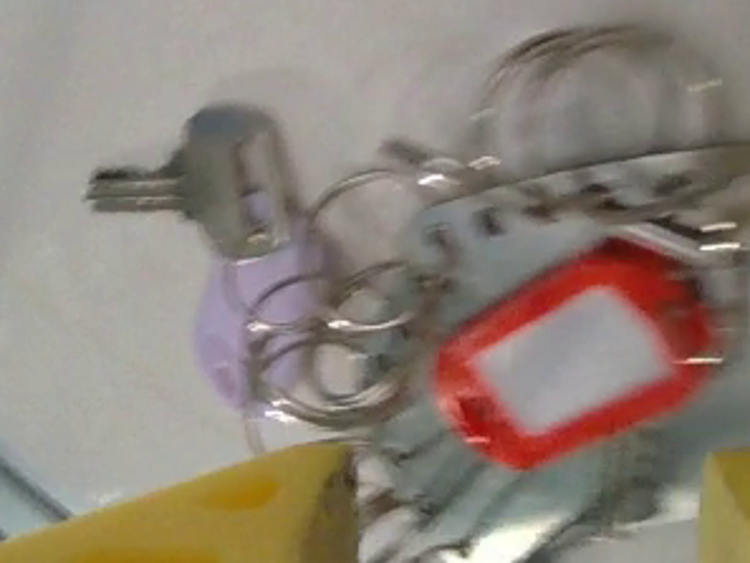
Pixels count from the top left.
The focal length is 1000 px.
Suppose someone exchanges the positions of the key at (x=226, y=177) and the red tag at (x=602, y=342); where would the red tag at (x=602, y=342) sit relative to the key at (x=226, y=177) in the photo, left or right?
Options: left | right
left
If this image were a map with north pointing up, which of the key at (x=226, y=177) or the red tag at (x=602, y=342) would lie further north?
Options: the key | the red tag
the key
For a person standing where the camera is and facing the same way, which hand, right or left, is nearer to the red tag at (x=602, y=342)?
Options: left | right
right
